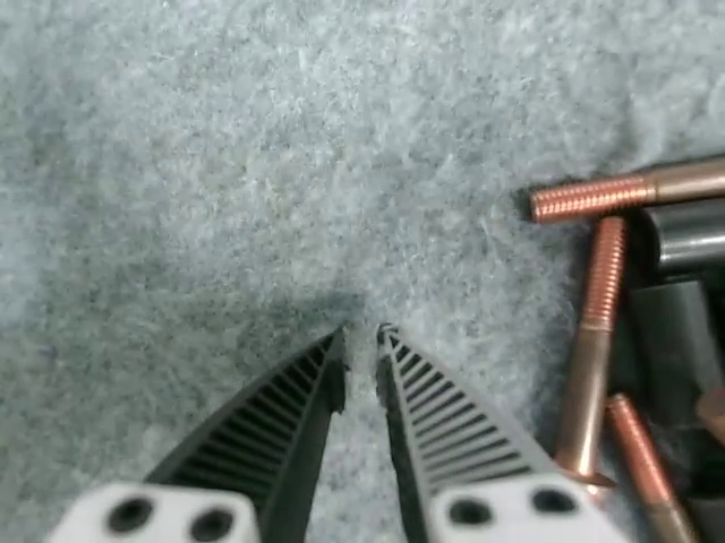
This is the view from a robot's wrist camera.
If you measured straight from point <64, 175> to the sleeve near <680, 329> with a ruler, what would you get? Report lengths in centimeters. Number only.

17.4

What depth does the camera see the sleeve near <680, 329> at? Report lengths in centimeters. Number only.

12.1

what is distance between point <543, 482> and point <694, 379>
Report lengths in centimeters. Number only.

6.7

depth of point <694, 379>
Report lengths in centimeters. Number only.

12.0

Based on this photo, what's the distance between point <511, 472> and point <142, 155>? Report lengths in centimeters. Number only.

13.2

I want to know how far point <511, 472> is from the camera. Report lengths in centimeters. Number only.

8.1

Please estimate how far point <88, 227> lies from point <307, 183>. Report lengths in centimeters. Number only.

6.7

